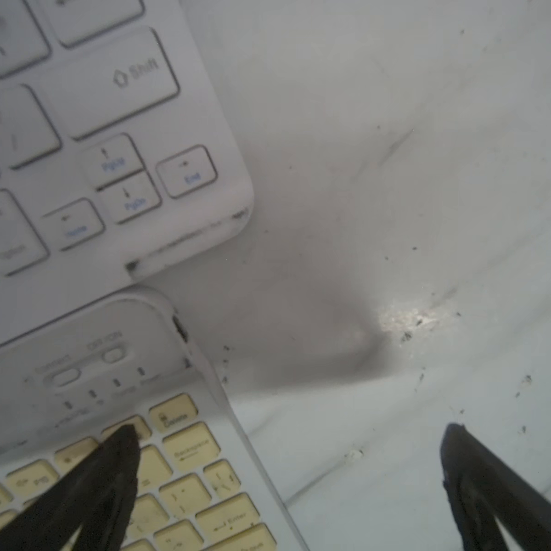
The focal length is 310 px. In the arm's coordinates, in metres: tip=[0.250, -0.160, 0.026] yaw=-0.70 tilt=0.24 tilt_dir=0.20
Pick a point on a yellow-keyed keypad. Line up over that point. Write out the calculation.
Yellow-keyed keypad: pixel (184, 534)
Spot straight below the gripper: (285, 401)
Gap right in the image ≈ -0.042 m
Gap up in the image ≈ -0.055 m
Image right, in the arm's axes = (cos(yaw), sin(yaw)) = (cos(-0.70), sin(-0.70)) = (0.765, -0.644)
Image up, in the arm's axes = (-sin(yaw), cos(yaw)) = (0.644, 0.765)
Move = gap right * image right + gap up * image up = -0.042 * (0.765, -0.644) + (-0.055) * (0.644, 0.765) = (-0.068, -0.015) m
New position = tip + move = (0.250, -0.160) + (-0.068, -0.015) = (0.182, -0.175) m
Distance to move = sqrt((-0.068)^2 + (-0.015)^2) = 0.070 m
Lined up already (within 0.02 m)? 0.070 >= 0.02, so no
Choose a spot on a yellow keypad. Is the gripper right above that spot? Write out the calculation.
Yellow keypad: pixel (193, 448)
Spot straight below the gripper: (285, 401)
Gap right in the image ≈ -0.033 m
Gap up in the image ≈ -0.015 m
Image right, in the arm's axes = (cos(yaw), sin(yaw)) = (cos(-0.70), sin(-0.70)) = (0.765, -0.644)
Image up, in the arm's axes = (-sin(yaw), cos(yaw)) = (0.644, 0.765)
Move = gap right * image right + gap up * image up = -0.033 * (0.765, -0.644) + (-0.015) * (0.644, 0.765) = (-0.035, 0.010) m
New position = tip + move = (0.250, -0.160) + (-0.035, 0.010) = (0.215, -0.150) m
Distance to move = sqrt((-0.035)^2 + 0.010^2) = 0.036 m
Lined up (within 0.02 m)? 0.036 >= 0.02, so no
